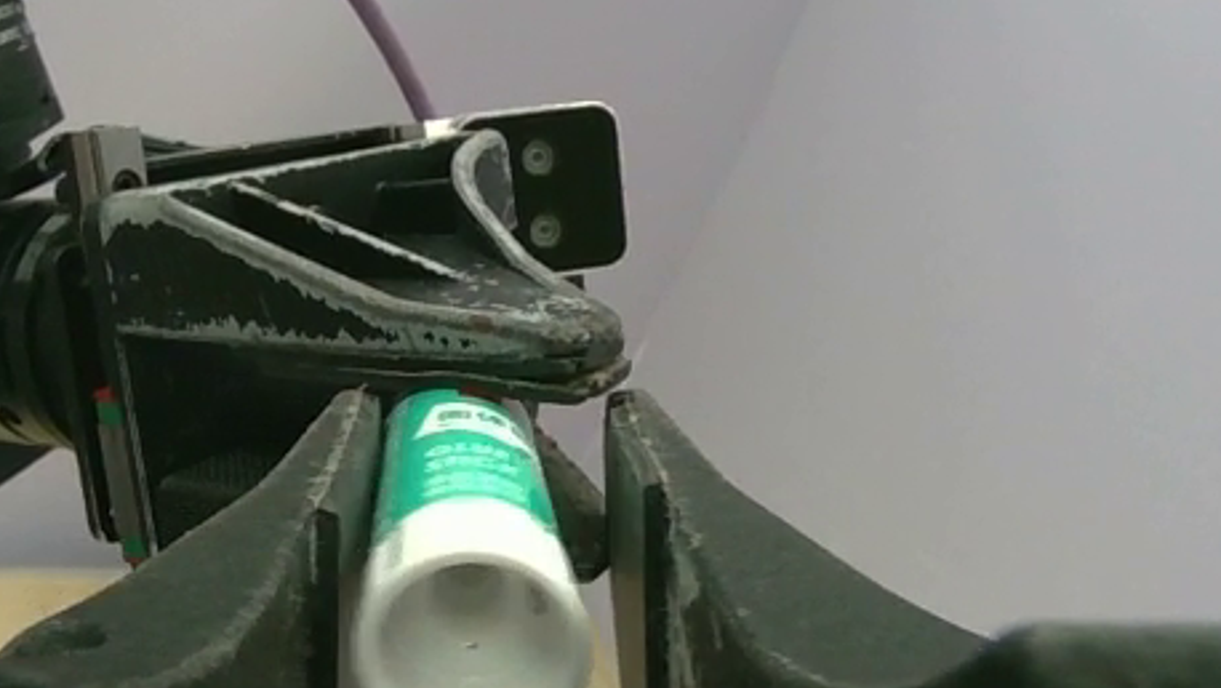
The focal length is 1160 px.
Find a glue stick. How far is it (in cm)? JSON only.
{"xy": [475, 633], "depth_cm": 10.2}
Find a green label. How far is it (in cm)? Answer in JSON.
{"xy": [459, 446], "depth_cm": 12.7}
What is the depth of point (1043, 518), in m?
0.628
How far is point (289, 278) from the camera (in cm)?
15.9
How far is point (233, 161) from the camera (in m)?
0.209
